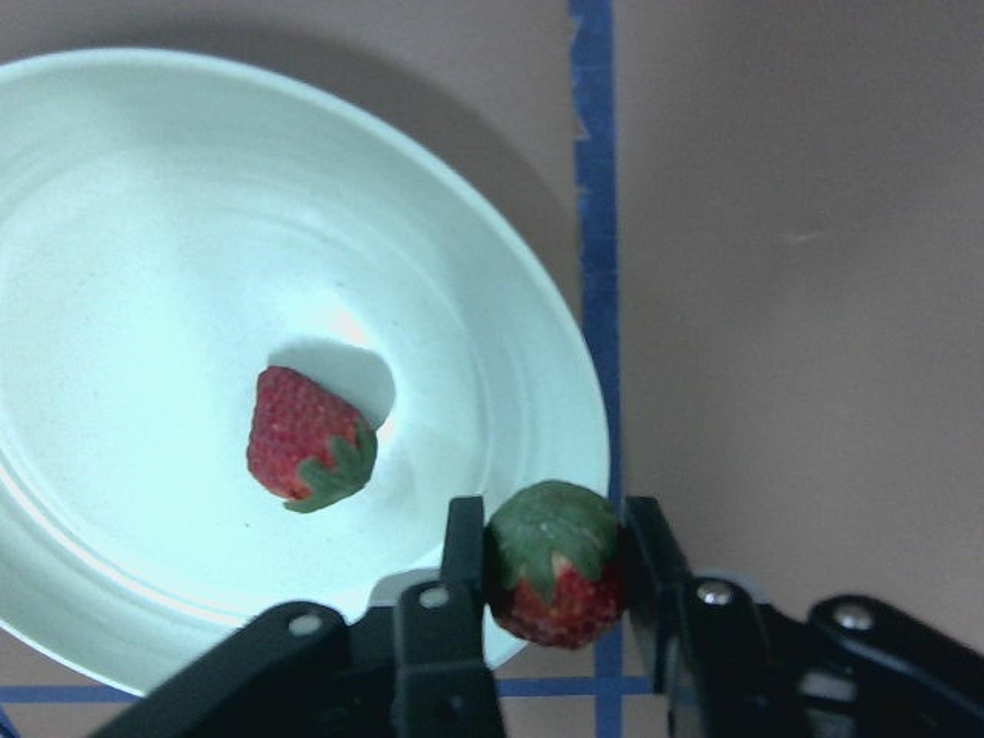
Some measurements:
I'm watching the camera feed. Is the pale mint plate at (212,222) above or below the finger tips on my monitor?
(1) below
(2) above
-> 2
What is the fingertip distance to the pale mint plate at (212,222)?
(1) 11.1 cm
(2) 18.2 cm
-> 1
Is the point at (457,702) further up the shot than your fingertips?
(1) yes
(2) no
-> 2
